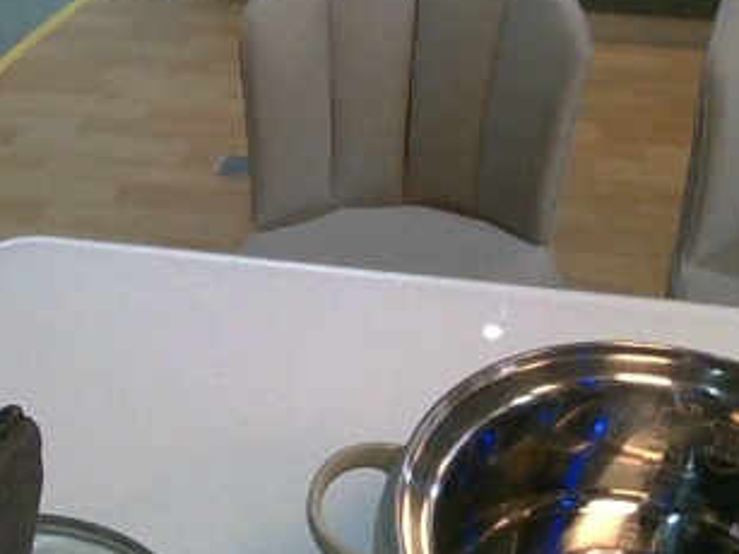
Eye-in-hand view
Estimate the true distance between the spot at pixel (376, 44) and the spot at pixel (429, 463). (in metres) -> Best guess: 1.06 m.
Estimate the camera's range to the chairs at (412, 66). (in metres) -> That's 1.41 m.
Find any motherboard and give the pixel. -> I don't see any motherboard in this image.
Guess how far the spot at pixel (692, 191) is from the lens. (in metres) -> The spot at pixel (692, 191) sits about 1.35 m away.
